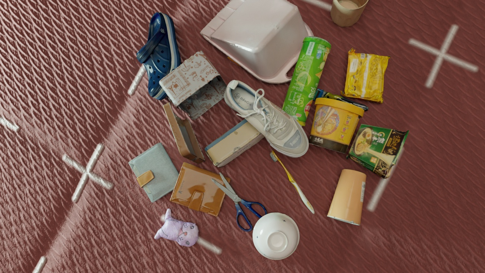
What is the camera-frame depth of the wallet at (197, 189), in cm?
89.8
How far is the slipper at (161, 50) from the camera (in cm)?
91.5
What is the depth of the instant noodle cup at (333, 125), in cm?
85.2
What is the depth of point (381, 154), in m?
0.783
